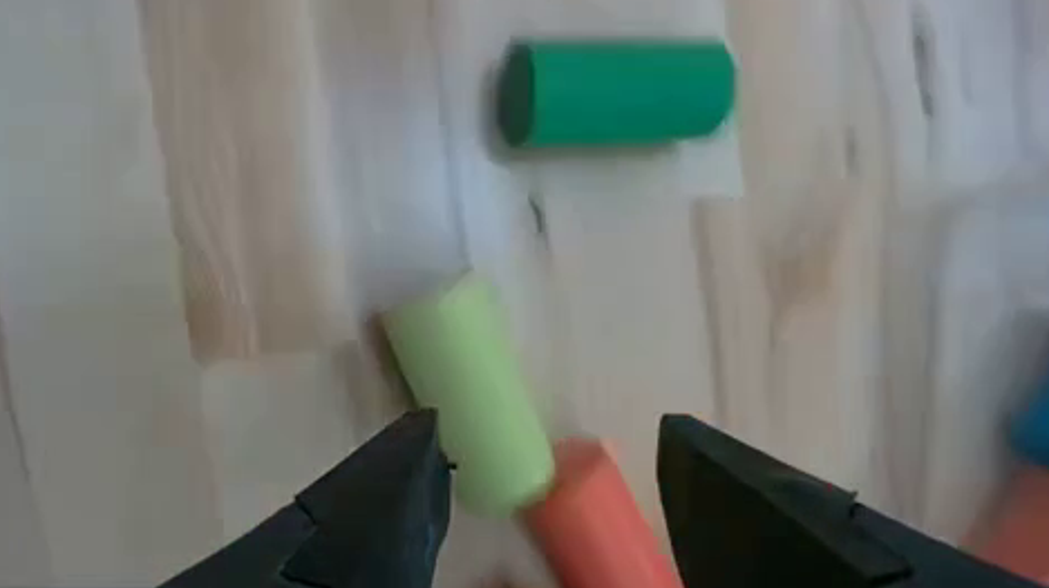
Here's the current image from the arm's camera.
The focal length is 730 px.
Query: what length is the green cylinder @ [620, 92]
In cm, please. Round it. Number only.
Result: 7
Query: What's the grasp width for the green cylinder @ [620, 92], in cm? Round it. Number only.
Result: 3
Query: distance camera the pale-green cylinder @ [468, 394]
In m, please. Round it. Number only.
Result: 0.18
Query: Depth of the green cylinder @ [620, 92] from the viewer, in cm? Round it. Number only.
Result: 19
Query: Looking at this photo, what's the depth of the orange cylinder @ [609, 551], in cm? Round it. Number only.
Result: 20
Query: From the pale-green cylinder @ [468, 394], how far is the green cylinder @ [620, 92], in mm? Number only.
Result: 89
